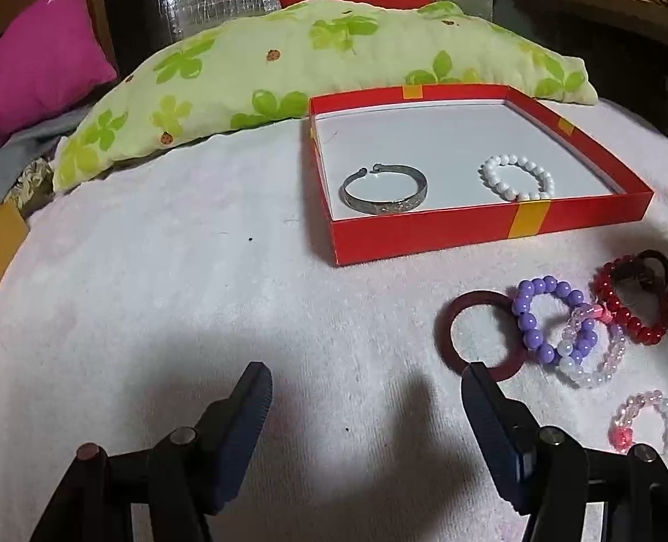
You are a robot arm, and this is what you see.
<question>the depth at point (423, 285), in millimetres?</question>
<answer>Looks like 190 millimetres.</answer>
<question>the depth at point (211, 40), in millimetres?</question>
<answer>Looks like 401 millimetres.</answer>
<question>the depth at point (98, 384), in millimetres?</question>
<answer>Looks like 165 millimetres.</answer>
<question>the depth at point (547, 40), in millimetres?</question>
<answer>Looks like 792 millimetres.</answer>
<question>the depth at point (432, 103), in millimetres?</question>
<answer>Looks like 383 millimetres.</answer>
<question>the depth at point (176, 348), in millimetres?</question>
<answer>Looks like 178 millimetres.</answer>
